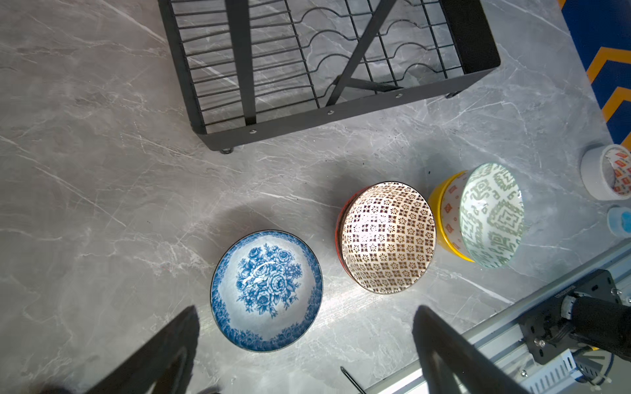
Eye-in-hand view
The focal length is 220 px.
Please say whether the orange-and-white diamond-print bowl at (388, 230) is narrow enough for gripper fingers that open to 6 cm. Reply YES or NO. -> NO
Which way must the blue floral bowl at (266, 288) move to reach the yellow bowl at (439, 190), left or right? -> right
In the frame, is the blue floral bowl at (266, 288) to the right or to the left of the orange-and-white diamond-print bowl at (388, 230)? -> left
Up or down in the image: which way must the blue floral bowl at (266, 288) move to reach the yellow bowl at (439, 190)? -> up
